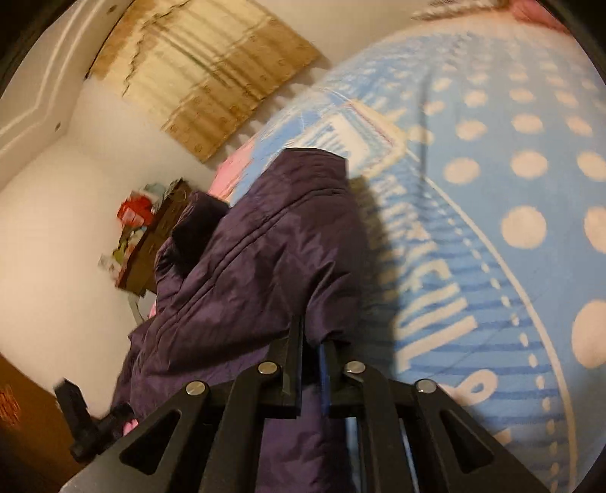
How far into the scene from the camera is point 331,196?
152 millimetres

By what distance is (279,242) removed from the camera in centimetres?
14.2

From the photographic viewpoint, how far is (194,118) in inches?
61.00

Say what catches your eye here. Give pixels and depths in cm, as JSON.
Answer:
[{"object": "blue blanket", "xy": [492, 190], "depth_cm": 10.9}, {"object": "jacket", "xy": [265, 266], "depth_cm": 14.0}]

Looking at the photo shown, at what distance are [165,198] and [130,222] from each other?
446 mm

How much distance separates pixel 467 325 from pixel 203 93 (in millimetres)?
2114

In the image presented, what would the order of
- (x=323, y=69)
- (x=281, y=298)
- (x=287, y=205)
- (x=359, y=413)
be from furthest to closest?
(x=323, y=69)
(x=287, y=205)
(x=281, y=298)
(x=359, y=413)

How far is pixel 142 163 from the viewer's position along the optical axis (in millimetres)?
1802

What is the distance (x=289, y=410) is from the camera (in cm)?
6.4

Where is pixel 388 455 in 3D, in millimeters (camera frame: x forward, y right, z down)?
(40, 20, 47)

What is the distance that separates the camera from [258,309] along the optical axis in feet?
0.442

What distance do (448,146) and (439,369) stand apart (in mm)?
172

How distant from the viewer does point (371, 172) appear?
21.0 centimetres

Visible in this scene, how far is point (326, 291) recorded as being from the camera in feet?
0.369

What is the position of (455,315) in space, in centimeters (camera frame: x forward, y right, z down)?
(9.7, 7.5, 2.7)

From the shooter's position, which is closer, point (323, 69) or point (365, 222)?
point (365, 222)

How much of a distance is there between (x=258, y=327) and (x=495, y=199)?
0.549 ft

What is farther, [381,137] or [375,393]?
[381,137]
